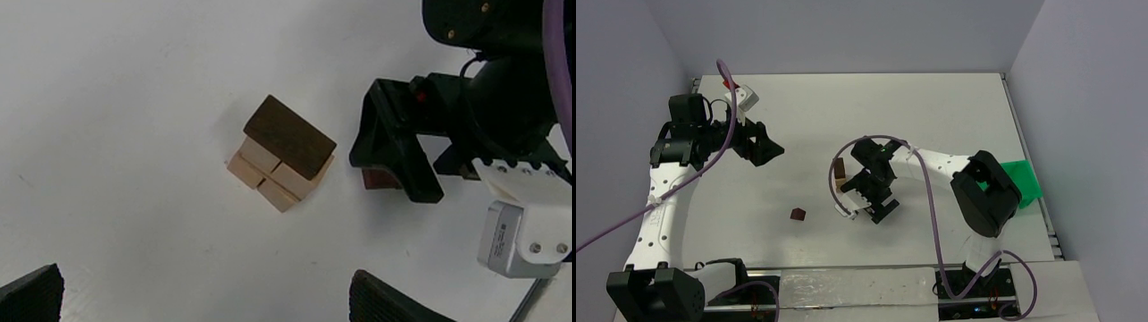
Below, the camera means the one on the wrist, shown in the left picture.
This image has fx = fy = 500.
quick check: the wood block tower @ (283, 154) left or right of the tool tip
Tell me briefly. Relative to the gripper, the wood block tower @ (283, 154) is on the right.
gripper pushed 400 mm where it points... still short of the wood block tower @ (283, 154)? Yes or no? No.
